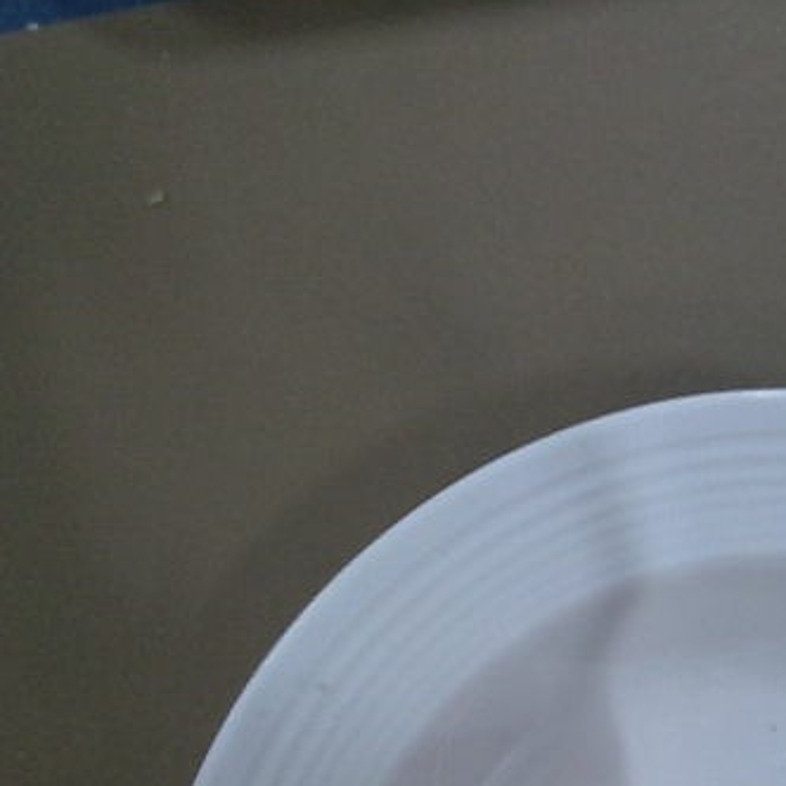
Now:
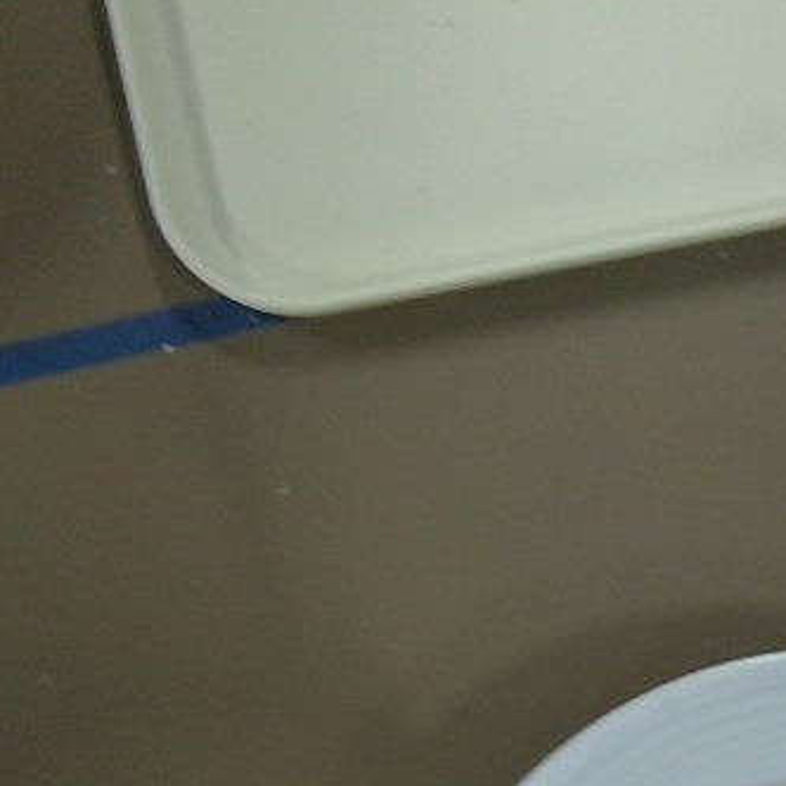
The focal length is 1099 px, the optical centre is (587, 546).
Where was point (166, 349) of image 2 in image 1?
[30, 27]
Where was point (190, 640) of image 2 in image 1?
[42, 371]
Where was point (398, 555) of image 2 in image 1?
[291, 282]
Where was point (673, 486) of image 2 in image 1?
[633, 214]
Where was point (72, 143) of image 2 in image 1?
out of view
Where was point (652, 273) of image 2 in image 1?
out of view
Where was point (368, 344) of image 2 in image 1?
[267, 26]
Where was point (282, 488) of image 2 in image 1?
[157, 196]
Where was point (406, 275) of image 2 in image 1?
out of view
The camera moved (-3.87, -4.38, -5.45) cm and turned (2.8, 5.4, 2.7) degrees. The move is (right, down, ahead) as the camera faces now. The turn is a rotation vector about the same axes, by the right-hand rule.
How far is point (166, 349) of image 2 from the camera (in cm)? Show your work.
In image 1: (30, 27)
Lens distortion: small
Corrected for the turn = (30, 27) rotated by (-2.8, -5.4, -2.7) degrees = (-117, 95)
Parallax in x = -117 - 166 = -283 px
Pixels from centre = -117 - 587 = -704 px
Depth = (focal length * move right - pixels from centre * move ahead) / parallax = (1099 * (-3.87) - (-704) * (-5.45)) / (-283) = (-4253.13 - 3836.8) / (-283) = -8089.93 / (-283) = 28.6 cm
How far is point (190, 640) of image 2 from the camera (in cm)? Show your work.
In image 1: (42, 371)
Lens distortion: small
Corrected for the turn = (42, 371) rotated by (-2.8, -5.4, -2.7) degrees = (-97, 447)
Parallax in x = -97 - 190 = -287 px
Pixels from centre = -97 - 587 = -684 px
Depth = (focal length * move right - pixels from centre * move ahead) / parallax = (1099 * (-3.87) - (-684) * (-5.45)) / (-287) = (-4253.13 - 3727.8) / (-287) = -7980.93 / (-287) = 27.8 cm
